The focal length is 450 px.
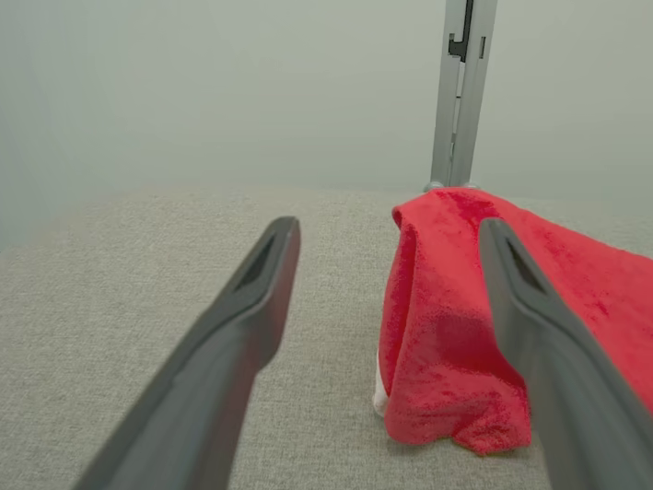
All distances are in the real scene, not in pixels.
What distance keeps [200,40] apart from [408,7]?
1.127 ft

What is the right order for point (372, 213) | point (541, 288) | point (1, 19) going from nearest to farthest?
point (541, 288) < point (372, 213) < point (1, 19)

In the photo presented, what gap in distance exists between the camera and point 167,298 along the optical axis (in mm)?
345

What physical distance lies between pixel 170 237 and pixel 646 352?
371mm

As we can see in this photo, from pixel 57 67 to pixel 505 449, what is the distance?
87.6 cm

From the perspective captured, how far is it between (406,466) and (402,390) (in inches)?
1.79

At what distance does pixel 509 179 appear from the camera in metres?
0.813

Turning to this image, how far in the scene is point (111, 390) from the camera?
11.03 inches

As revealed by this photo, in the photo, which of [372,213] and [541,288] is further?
[372,213]

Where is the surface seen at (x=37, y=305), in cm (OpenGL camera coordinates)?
(-21.2, -4.4, -35.4)

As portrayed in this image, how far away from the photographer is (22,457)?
0.249 metres

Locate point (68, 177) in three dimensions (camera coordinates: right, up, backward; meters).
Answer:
(-0.485, 0.130, -0.888)

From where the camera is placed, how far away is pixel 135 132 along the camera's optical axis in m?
0.829

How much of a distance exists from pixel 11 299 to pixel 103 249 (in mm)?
77

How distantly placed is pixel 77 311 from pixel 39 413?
3.37 inches

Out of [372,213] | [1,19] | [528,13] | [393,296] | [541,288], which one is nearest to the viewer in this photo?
[541,288]

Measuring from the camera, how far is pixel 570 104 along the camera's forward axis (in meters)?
0.725

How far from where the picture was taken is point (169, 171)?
0.865 metres

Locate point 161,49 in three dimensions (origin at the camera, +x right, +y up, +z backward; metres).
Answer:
(-0.272, 0.325, -0.747)

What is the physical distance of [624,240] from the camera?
0.387 metres

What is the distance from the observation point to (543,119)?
74.5 cm

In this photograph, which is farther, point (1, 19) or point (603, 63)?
point (1, 19)
